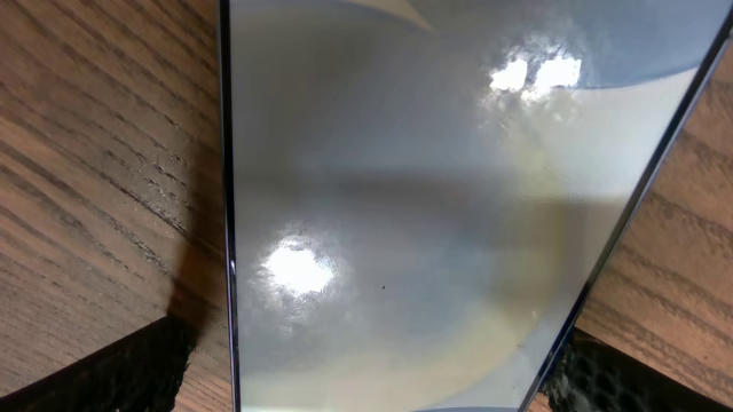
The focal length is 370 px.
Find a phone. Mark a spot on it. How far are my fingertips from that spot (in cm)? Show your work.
Where the fingertips would meet: pixel (363, 338), depth ~ 9.5 cm
Phone: pixel (449, 129), depth ~ 7.1 cm
Forward = object depth - fingertip depth = 7.1 - 9.5 = -2.4 cm
Right of the fingertips ~ 1.7 cm
Down from the fingertips ~ -4.8 cm
Total distance = sqrt(forward**2 + right**2 + down**2) = sqrt((-2.4)**2 + 1.7**2 + (-4.8)**2) = 5.6 cm
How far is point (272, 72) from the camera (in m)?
0.067
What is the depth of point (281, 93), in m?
0.068
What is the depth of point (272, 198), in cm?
7.8
